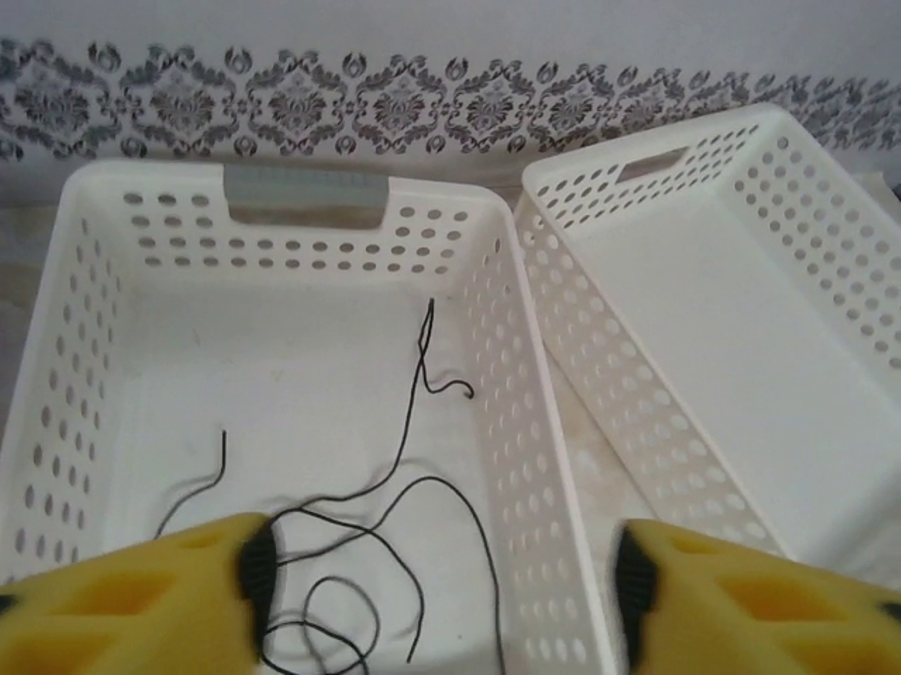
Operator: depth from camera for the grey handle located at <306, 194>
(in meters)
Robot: approx. 0.274 m
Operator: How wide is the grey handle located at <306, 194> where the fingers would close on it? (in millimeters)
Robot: approx. 18 mm
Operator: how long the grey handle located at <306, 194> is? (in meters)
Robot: approx. 0.077 m
